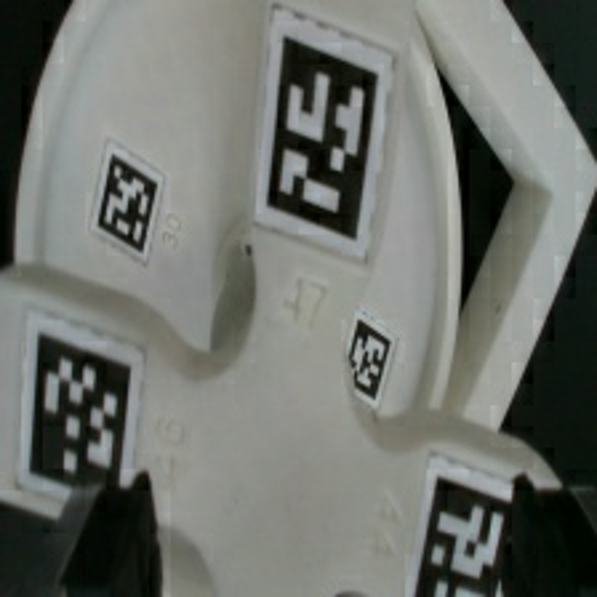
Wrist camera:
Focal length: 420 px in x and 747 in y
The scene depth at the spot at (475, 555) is 10.2 cm.
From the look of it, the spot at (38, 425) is 9.3 cm from the camera.
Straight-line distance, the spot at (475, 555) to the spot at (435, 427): 2.0 cm.
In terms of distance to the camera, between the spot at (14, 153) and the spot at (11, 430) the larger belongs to the spot at (14, 153).
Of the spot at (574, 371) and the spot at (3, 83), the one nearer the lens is the spot at (3, 83).
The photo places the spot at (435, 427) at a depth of 10.2 cm.
